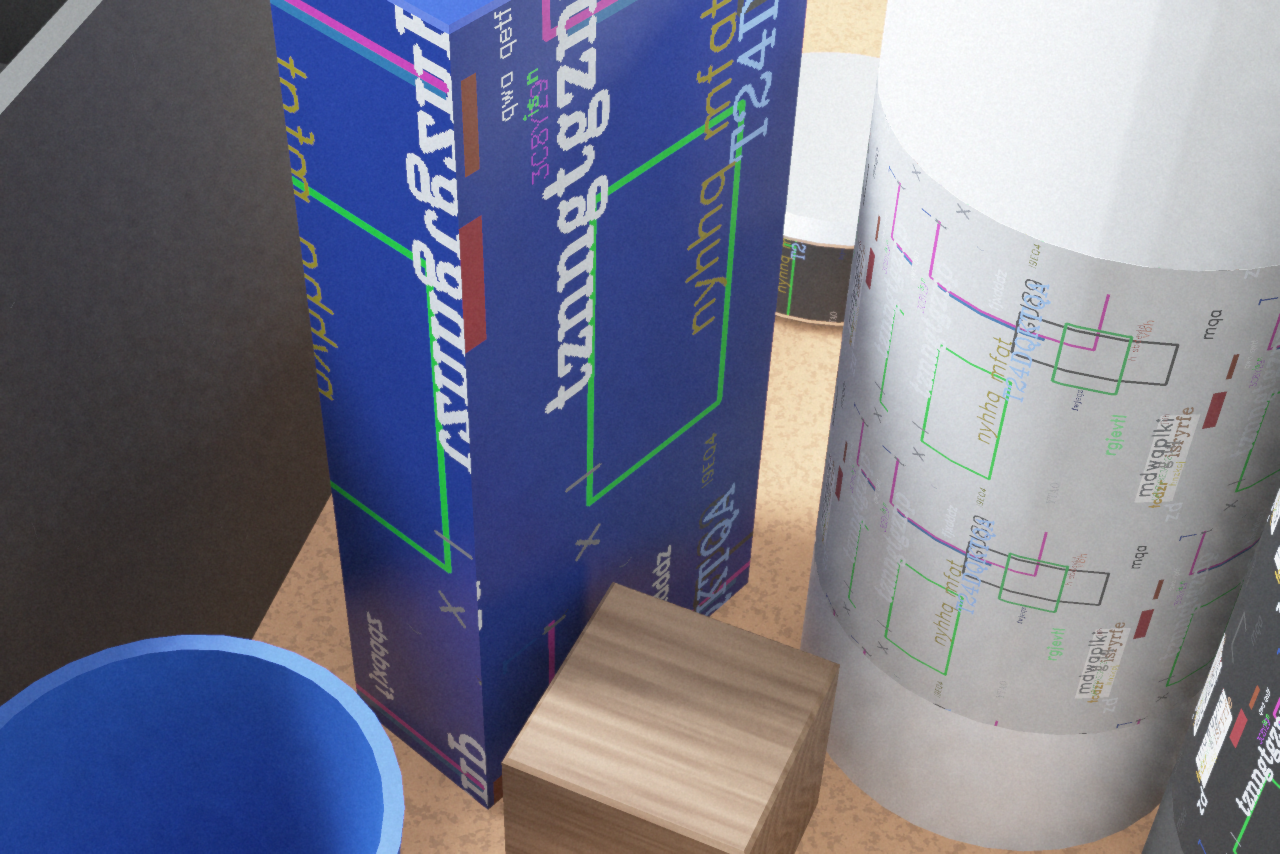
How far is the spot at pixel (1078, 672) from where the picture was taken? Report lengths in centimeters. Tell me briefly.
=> Maybe 35.1 cm.
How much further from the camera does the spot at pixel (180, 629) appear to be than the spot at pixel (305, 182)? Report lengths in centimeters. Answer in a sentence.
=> I'd say 7.4 cm.
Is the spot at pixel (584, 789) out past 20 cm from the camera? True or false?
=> true
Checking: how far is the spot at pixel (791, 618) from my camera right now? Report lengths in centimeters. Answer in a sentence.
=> I'd say 43.5 cm.
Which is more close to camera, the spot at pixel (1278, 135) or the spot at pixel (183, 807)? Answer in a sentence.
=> The spot at pixel (1278, 135) is in front.
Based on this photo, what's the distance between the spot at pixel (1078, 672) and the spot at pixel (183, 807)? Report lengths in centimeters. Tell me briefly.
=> Around 16.2 cm, point to point.
